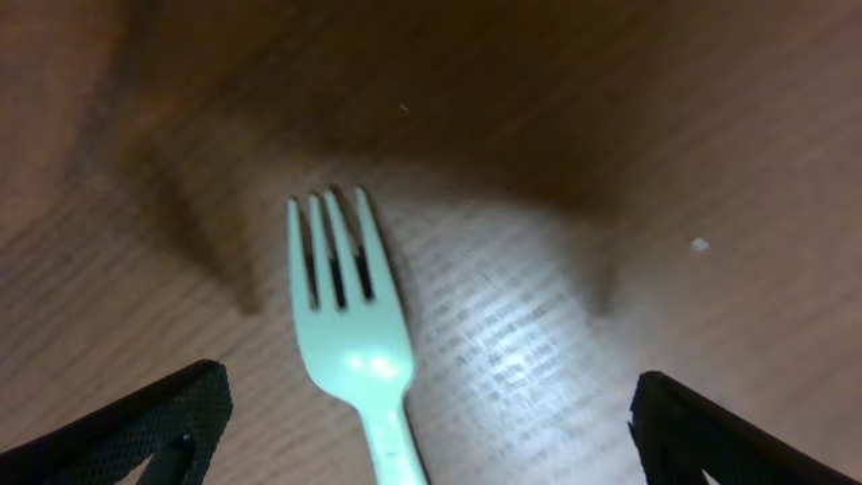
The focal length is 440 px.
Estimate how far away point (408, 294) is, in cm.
10.8
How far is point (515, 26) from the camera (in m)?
0.08
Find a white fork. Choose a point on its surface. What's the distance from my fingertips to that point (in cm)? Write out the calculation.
Where the fingertips would meet: at (426, 401), depth ≈ 9.5 cm
White fork: at (352, 336), depth ≈ 10.0 cm
Forward = object depth − fingertip depth = 10.0 − 9.5 = 0.5 cm
Right of the fingertips ≈ -1.7 cm
Down from the fingertips ≈ -1.3 cm
Total distance = √(forward² + right² + down²) = √(0.5² + (-1.7)² + (-1.3)²) = 2.2 cm
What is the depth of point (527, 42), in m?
0.09
